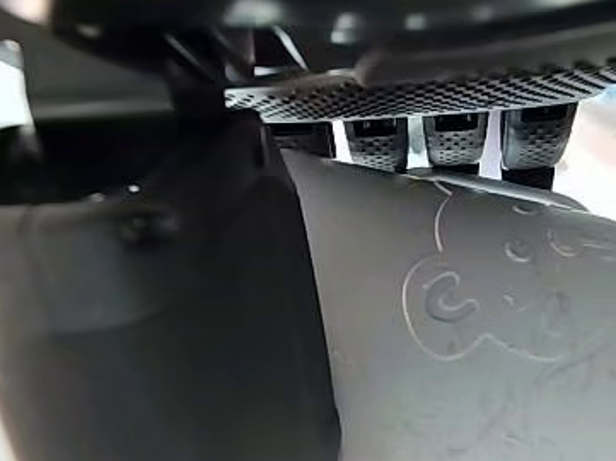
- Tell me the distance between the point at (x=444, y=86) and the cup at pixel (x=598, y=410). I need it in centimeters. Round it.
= 5
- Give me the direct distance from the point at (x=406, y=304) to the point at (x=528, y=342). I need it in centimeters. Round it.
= 2
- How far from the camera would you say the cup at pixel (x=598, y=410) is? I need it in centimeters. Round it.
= 6
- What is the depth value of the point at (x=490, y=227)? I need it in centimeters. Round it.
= 8
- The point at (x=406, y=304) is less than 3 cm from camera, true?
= no
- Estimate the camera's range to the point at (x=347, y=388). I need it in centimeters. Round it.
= 7
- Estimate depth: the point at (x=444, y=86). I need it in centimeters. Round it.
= 7
